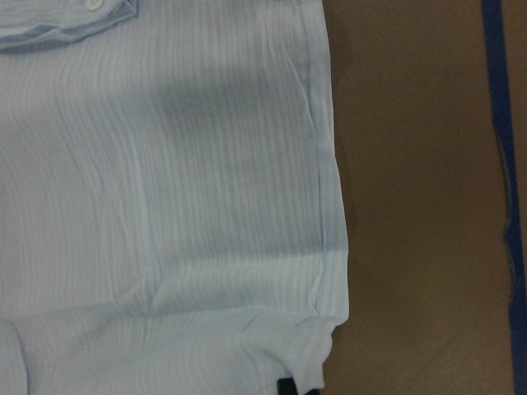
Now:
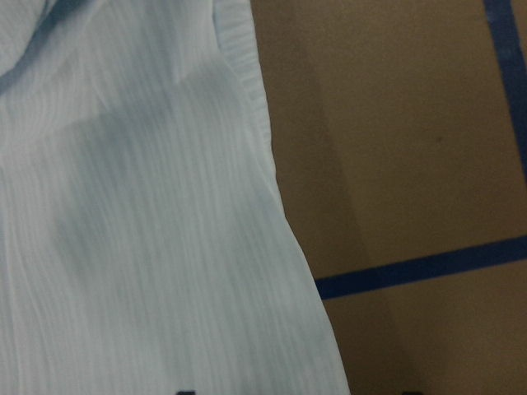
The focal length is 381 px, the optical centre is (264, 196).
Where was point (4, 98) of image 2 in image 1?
out of view
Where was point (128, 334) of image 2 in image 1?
out of view
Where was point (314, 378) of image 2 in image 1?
out of view
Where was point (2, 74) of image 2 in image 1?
out of view
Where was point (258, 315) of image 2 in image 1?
out of view
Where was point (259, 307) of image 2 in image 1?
out of view
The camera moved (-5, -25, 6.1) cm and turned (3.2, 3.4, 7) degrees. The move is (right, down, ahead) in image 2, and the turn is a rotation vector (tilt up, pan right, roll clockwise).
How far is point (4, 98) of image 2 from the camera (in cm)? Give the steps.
Same point in image 1: out of view, so can't triangulate
Depth ≈ 18.7 cm
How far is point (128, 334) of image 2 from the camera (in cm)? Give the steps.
Same point in image 1: out of view, so can't triangulate
Depth ≈ 17.7 cm
